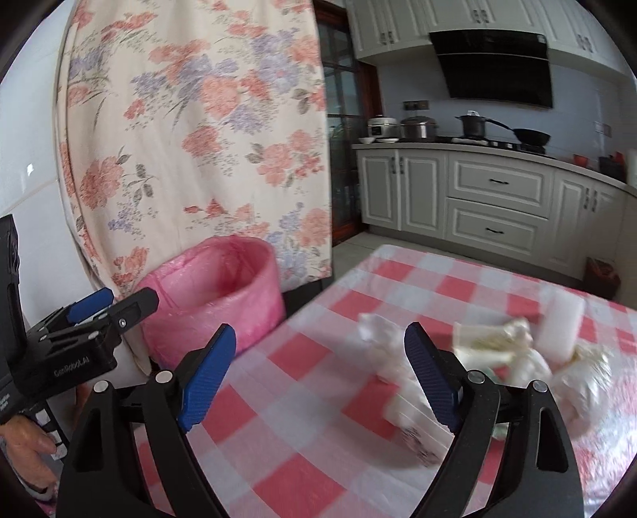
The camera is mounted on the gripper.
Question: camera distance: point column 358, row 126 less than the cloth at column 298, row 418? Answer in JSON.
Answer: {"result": false}

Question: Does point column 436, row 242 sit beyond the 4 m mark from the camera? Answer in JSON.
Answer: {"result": false}

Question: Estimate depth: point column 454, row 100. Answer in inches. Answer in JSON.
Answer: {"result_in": 58.0}

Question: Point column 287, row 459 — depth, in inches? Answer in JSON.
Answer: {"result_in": 6.3}

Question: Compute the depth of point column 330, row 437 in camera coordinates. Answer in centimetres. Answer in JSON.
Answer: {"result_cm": 17.7}

